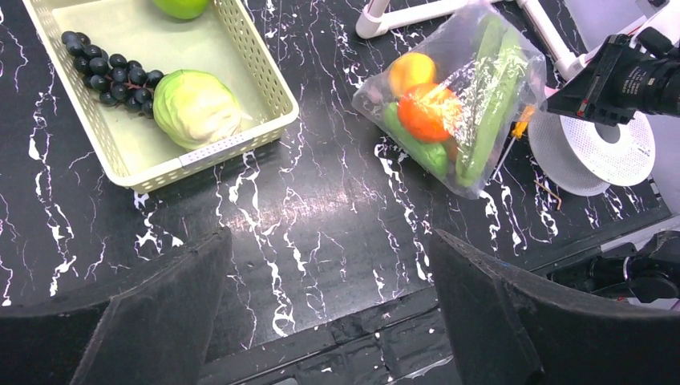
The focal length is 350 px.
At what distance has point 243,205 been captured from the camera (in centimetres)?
43.8

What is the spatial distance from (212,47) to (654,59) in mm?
538

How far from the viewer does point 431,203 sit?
0.51 m

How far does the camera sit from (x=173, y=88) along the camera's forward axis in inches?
13.80

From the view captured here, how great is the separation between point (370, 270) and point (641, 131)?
1.742 ft

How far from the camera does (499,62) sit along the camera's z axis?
1.529 ft

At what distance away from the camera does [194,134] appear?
1.182 feet

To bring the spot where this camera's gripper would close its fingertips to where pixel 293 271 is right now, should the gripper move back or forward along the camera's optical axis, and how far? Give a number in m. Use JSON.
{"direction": "forward", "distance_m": 0.284}

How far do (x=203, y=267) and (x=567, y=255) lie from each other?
0.61m

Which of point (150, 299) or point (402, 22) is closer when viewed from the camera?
point (150, 299)

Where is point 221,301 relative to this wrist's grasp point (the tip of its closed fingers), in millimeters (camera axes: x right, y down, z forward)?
(-128, 106, 254)

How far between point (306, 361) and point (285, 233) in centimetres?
15.6

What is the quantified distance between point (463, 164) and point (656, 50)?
242mm

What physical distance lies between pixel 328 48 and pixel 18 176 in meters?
0.43

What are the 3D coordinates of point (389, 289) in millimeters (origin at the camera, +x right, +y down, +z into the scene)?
(74, 125, 462)

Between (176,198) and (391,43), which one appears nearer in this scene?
(176,198)

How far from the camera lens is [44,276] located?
36.2 centimetres

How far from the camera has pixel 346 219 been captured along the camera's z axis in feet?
1.54

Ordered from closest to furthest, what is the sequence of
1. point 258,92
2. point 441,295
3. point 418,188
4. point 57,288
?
point 441,295 → point 57,288 → point 258,92 → point 418,188

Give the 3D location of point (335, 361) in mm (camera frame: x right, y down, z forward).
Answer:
(2, 203, 424)

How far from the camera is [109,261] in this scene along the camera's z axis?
382 millimetres

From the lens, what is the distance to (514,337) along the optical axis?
0.265 ft

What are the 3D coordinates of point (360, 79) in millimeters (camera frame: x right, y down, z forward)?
(41, -180, 535)

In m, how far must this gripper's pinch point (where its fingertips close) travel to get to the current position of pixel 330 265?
0.31

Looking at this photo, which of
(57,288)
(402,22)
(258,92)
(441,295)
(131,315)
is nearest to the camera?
(131,315)

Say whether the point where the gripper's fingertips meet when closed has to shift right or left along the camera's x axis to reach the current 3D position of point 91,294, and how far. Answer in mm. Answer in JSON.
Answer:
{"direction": "left", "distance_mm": 53}

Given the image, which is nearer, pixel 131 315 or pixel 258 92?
pixel 131 315
